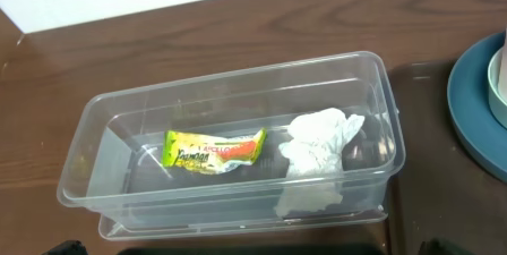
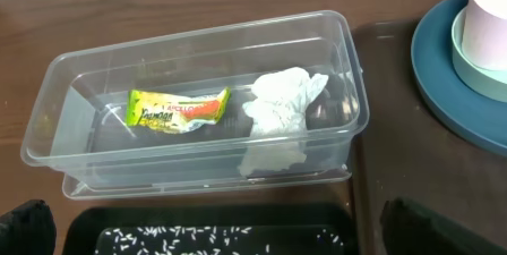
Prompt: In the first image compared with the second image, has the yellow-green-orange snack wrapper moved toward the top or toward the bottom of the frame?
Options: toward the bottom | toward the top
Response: toward the bottom

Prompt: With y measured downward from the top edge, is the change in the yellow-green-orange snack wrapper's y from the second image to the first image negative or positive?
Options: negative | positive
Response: positive

